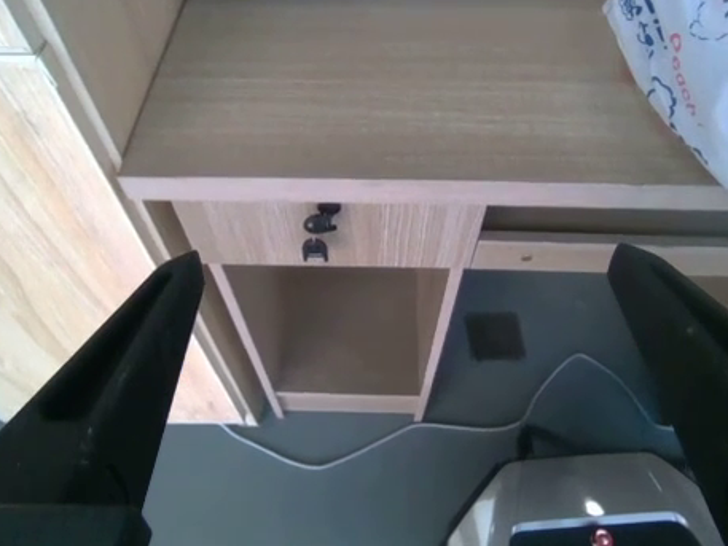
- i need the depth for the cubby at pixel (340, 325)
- about 97.9 centimeters
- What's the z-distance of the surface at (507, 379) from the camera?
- about 103.2 centimeters
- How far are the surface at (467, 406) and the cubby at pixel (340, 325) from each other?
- about 29.1 centimeters
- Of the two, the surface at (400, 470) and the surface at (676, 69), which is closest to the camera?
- the surface at (676, 69)
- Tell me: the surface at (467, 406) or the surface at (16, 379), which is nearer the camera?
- the surface at (16, 379)
